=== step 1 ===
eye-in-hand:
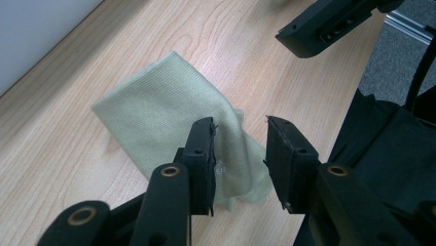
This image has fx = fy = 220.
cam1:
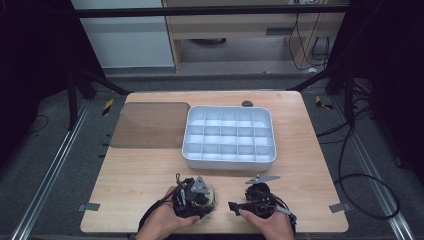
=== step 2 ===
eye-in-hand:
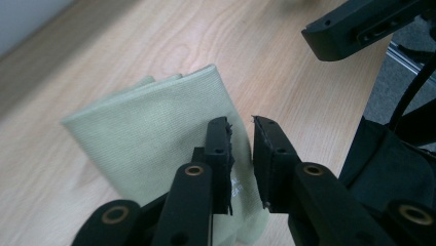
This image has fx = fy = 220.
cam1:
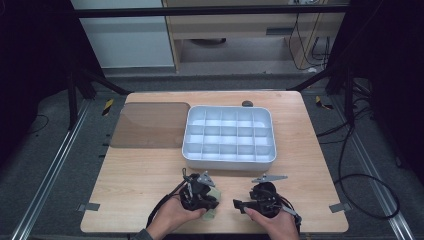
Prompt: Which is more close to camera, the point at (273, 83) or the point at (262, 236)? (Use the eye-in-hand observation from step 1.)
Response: the point at (262, 236)

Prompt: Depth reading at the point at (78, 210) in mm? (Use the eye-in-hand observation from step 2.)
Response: 111mm

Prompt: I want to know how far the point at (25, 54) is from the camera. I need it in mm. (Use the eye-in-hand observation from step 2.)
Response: 124mm

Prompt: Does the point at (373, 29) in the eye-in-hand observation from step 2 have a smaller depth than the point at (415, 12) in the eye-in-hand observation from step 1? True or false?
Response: true

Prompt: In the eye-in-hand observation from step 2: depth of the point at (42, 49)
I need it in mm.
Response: 126mm

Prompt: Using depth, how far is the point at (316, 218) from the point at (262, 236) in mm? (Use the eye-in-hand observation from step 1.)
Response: 78mm

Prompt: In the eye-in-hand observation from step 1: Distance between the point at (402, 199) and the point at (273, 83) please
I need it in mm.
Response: 160mm

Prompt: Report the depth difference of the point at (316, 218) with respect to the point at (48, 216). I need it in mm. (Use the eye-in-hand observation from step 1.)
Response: -58mm

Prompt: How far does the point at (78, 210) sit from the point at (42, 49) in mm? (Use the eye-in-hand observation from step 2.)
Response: 93mm

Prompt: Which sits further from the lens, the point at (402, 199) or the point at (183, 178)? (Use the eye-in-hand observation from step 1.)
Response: the point at (402, 199)

